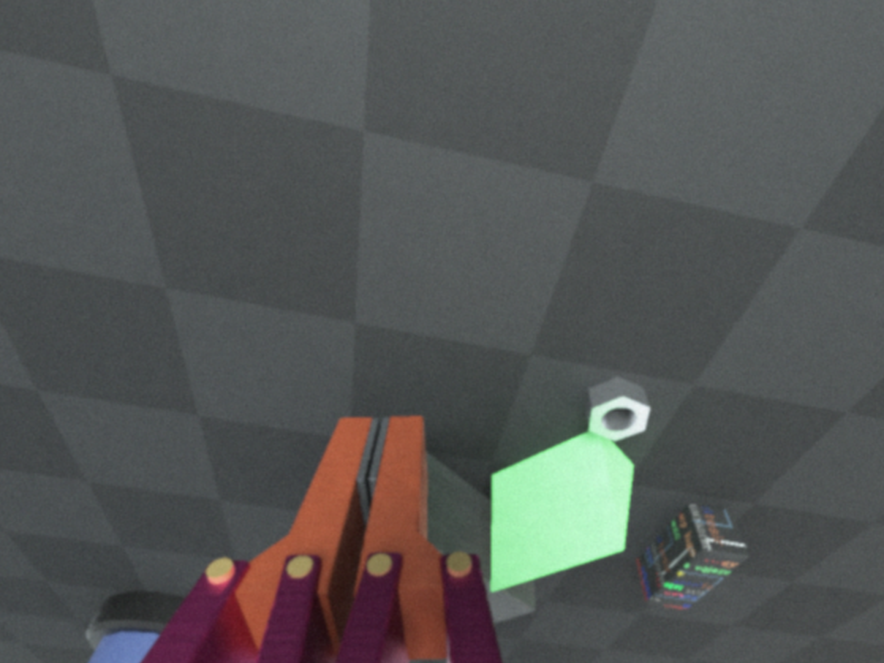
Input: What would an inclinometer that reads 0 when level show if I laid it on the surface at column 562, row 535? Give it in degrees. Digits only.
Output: 90
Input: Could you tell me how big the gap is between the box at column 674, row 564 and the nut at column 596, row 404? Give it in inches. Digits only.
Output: 2.6
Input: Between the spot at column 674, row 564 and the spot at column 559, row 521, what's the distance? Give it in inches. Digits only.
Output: 3.2
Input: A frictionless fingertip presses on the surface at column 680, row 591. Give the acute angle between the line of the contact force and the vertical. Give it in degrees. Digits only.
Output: 0
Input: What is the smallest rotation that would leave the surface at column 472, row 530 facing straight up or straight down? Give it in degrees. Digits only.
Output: 90
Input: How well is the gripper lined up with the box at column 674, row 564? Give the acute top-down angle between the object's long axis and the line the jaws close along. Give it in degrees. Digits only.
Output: 77
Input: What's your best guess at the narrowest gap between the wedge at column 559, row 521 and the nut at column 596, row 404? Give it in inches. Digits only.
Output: 0.2
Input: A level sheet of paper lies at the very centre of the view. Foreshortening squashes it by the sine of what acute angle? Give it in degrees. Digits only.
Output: 53
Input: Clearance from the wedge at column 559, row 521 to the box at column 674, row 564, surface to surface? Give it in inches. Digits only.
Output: 1.5
